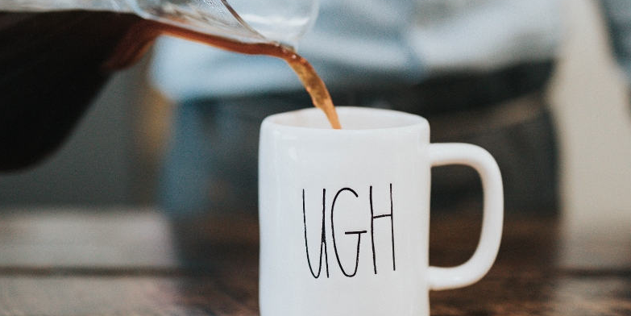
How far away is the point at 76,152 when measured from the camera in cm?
201

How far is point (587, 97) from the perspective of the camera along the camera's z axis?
6.17 ft

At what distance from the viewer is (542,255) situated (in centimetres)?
73

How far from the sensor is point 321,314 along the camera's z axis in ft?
1.60

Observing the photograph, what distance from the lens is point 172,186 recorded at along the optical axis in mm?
1029

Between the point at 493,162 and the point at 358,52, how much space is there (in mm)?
427

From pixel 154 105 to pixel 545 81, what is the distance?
1392 millimetres

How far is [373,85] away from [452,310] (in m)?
0.42

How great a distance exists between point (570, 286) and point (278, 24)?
0.37m

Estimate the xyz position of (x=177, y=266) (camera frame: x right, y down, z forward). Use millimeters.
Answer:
(-144, 113, 698)

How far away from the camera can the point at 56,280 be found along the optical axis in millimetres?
656

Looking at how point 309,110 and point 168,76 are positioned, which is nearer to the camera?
point 309,110

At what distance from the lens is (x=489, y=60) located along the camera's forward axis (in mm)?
919

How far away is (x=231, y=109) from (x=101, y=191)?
1235mm

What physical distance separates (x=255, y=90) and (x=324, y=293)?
493 mm

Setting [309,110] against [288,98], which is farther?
[288,98]

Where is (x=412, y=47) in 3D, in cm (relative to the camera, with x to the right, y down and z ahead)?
(13, -15, 90)

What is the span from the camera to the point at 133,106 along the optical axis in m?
2.03

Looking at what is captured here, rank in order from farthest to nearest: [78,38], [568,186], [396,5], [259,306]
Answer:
[568,186], [396,5], [259,306], [78,38]

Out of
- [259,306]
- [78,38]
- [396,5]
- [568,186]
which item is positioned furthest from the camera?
[568,186]

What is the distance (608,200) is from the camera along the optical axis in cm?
199

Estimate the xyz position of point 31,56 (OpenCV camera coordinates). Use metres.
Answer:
(-0.21, -0.07, 0.49)

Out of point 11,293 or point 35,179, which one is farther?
point 35,179
